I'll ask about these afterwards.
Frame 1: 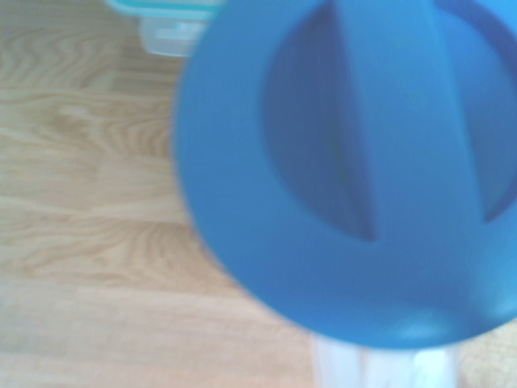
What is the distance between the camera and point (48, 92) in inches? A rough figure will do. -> Its depth is about 16 in.
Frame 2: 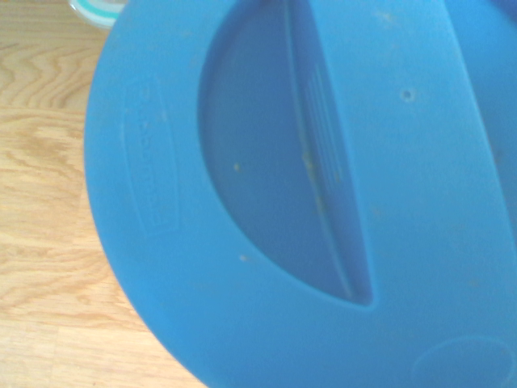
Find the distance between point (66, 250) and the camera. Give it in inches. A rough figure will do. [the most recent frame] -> Maybe 13 in.
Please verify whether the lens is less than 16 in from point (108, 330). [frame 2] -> Yes
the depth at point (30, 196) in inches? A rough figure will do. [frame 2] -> Maybe 14 in.
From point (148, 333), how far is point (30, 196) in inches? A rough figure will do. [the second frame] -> About 5 in.
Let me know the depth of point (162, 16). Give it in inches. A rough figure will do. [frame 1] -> Estimated at 13 in.
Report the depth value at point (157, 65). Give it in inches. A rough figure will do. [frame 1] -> 16 in from the camera.
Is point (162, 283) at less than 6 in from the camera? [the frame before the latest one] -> No
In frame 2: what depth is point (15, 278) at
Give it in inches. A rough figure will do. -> I'd say 13 in.
